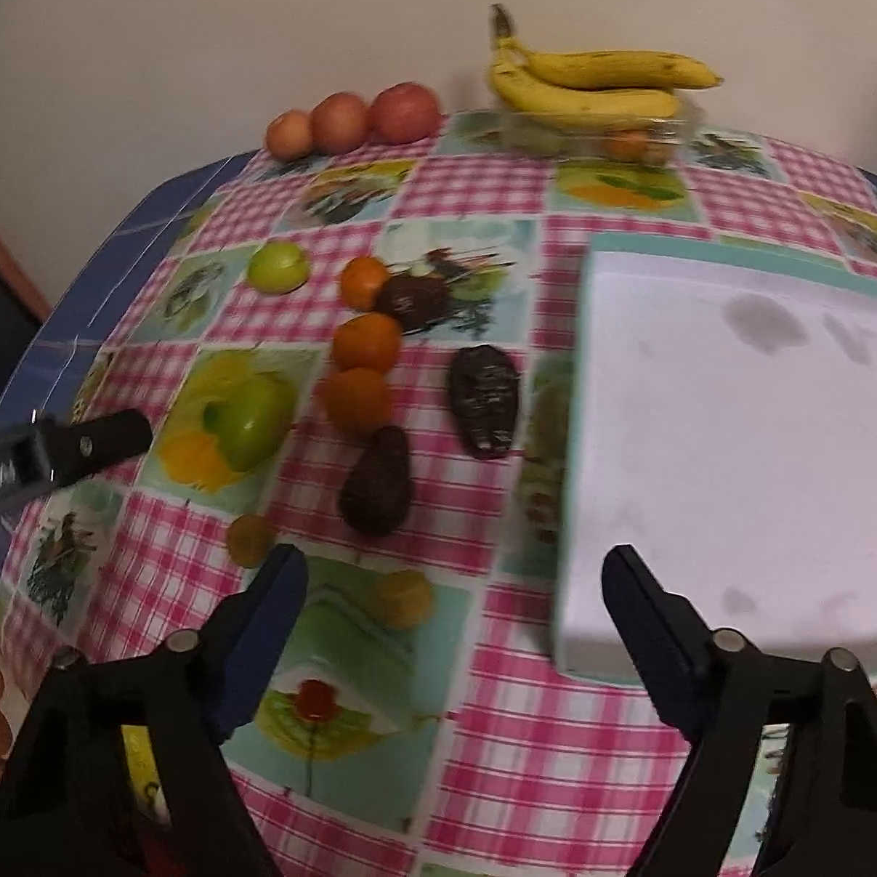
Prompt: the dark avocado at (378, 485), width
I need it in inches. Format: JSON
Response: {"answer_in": 1.2}

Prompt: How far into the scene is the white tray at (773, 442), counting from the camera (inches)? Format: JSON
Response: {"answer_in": 7.0}

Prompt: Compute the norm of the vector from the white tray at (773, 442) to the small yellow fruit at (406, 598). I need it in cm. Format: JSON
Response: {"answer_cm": 18.8}

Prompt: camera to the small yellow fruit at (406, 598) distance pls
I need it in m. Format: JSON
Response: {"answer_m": 0.167}

